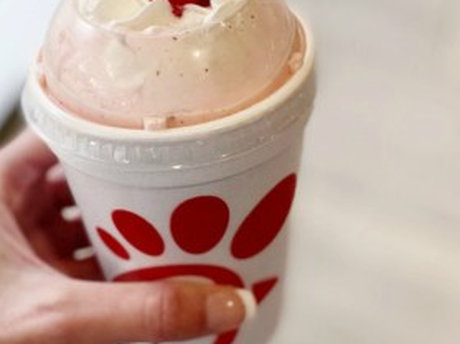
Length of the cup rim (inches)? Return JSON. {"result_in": 3.2}
